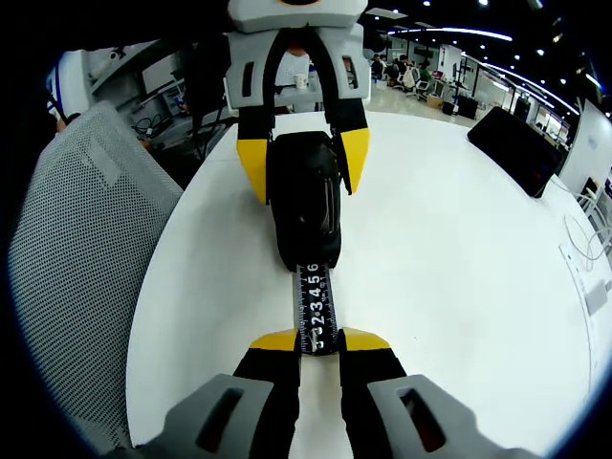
Query: Depth to the case at <306, 205>, please. No need to be exact.
Result: Approximately 11 cm
Query: Measure how far the point at <176, 238> and the blade at <316, 305> are from each other. No need to be exact.
Result: Approximately 17 cm
Query: need distance the point at <334, 232> to the case at <306, 205>
No need to be exact.
Result: Approximately 3 cm
Query: The point at <334, 232> — depth? No need to be exact.
Result: Approximately 13 cm
Query: Please compare the blade at <316, 305> and the point at <455, 105> and say which is nearer to the camera.
Result: The blade at <316, 305>
Query: does the camera sit more than 40 cm from the point at <345, 278>
Result: No
Query: Verify: the point at <176, 238> has smaller depth from the camera than the point at <455, 275>.
Result: No
